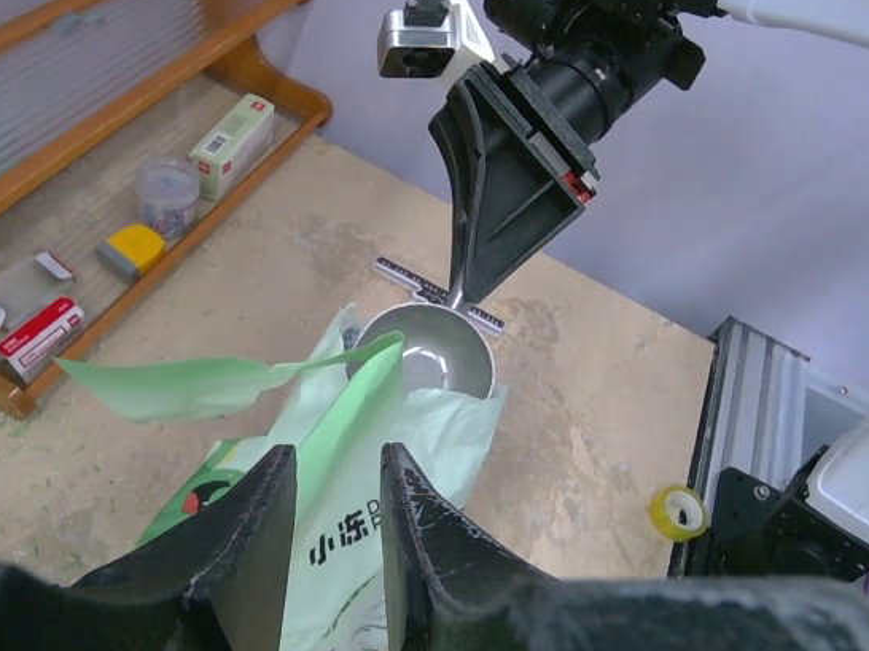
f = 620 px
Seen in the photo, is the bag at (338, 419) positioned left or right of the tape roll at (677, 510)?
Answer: Left
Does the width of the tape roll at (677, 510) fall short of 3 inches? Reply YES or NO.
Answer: YES
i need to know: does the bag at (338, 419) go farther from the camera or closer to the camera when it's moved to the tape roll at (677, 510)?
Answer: Farther
